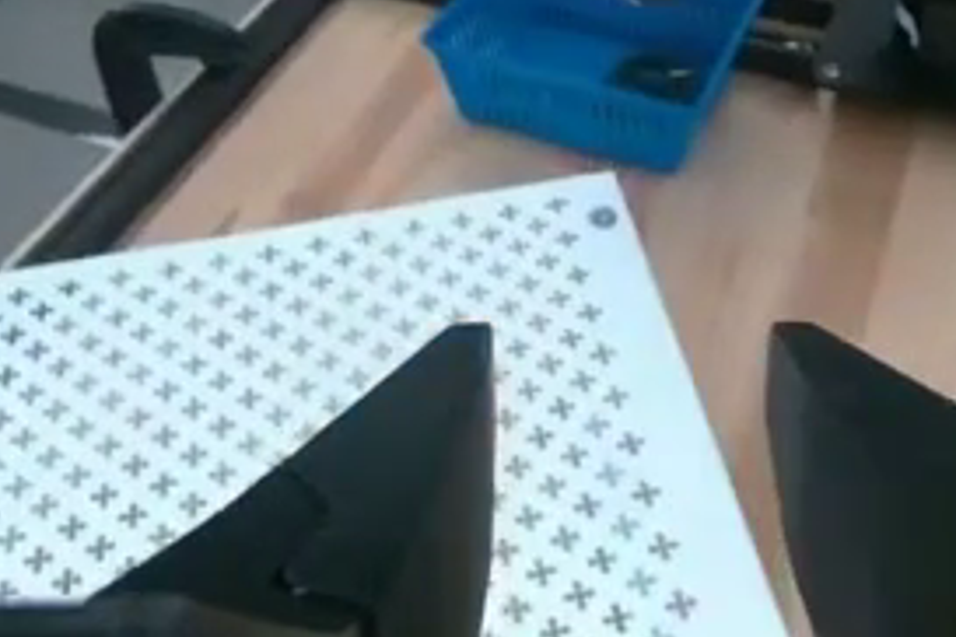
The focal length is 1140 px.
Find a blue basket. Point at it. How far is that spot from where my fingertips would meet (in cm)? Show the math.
Where the fingertips would meet: at (644, 369), depth ≈ 11.0 cm
Blue basket: at (537, 36), depth ≈ 67.6 cm
Forward = object depth − fingertip depth = 67.6 − 11.0 = 56.6 cm
Right of the fingertips ≈ -1.1 cm
Down from the fingertips ≈ -9.9 cm
Distance = √(forward² + right² + down²) = √(56.6² + (-1.1)² + (-9.9)²) = 57.5 cm
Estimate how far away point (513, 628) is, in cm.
27.8
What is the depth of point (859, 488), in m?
0.082
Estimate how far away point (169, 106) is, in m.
0.632
